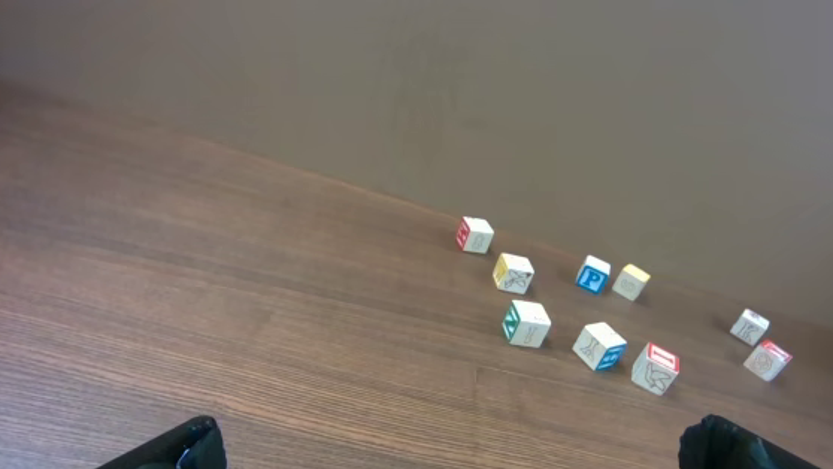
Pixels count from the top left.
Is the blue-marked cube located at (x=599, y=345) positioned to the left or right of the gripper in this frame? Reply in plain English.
In the photo, the blue-marked cube located at (x=599, y=345) is found to the right of the gripper.
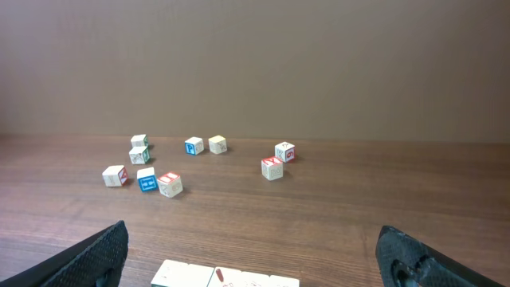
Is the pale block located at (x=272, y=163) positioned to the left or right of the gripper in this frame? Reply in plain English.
In the photo, the pale block located at (x=272, y=163) is found to the right of the gripper.
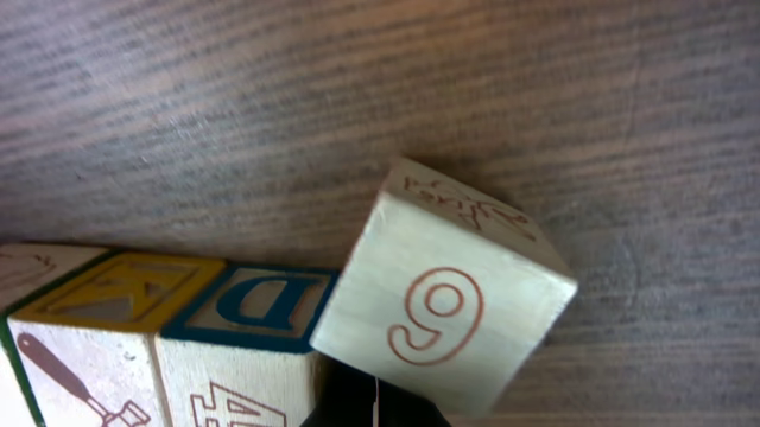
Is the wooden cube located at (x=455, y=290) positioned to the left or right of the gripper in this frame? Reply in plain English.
In the photo, the wooden cube located at (x=455, y=290) is found to the right of the gripper.
